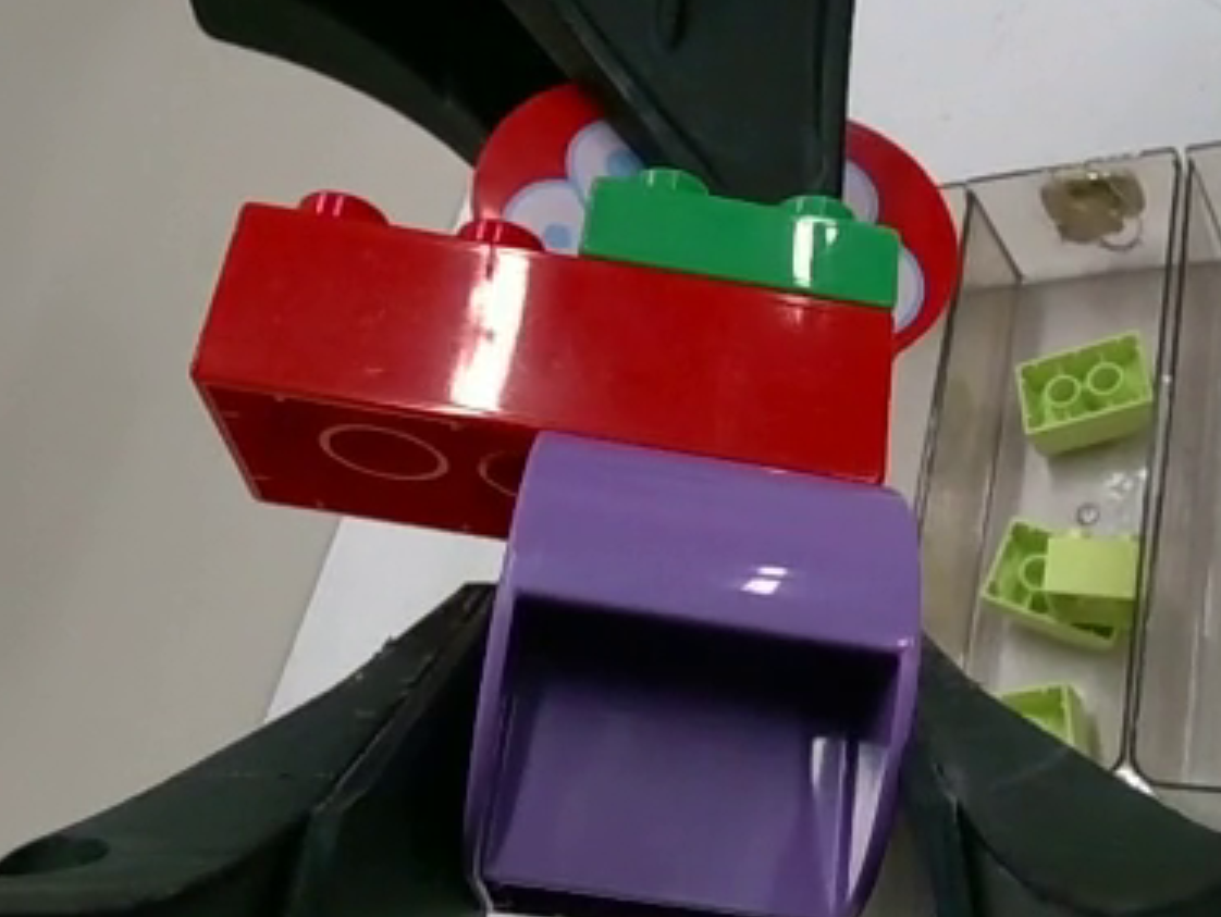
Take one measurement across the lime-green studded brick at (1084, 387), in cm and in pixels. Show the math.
Physical span ≈ 3.7 cm
Opposite edges: (1075, 350), (1098, 442)
Span in pixels = sqrt((1098 - 1075)^2 + (442 - 350)^2) = 95 px
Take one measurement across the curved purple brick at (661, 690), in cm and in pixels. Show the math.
Physical span ≈ 3.4 cm
Opposite edges: (484, 665), (908, 725)
Span in pixels = sqrt((908 - 484)^2 + (725 - 665)^2) = 428 px
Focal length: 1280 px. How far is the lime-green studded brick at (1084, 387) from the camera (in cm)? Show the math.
Distance = focal length * physical span / span in pixels = 1280 * 3.7 / 95 = 49.9 cm
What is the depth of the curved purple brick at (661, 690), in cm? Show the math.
Distance = focal length * physical span / span in pixels = 1280 * 3.4 / 428 = 10.2 cm
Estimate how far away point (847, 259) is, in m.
0.13
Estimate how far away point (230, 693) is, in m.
0.65
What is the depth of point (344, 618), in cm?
66.8
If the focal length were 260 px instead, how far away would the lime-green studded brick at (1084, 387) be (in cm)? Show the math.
Distance = focal length * physical span / span in pixels = 260 * 3.7 / 95 = 10.1 cm
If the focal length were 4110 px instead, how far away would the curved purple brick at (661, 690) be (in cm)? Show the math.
Distance = focal length * physical span / span in pixels = 4110 * 3.4 / 428 = 32.6 cm
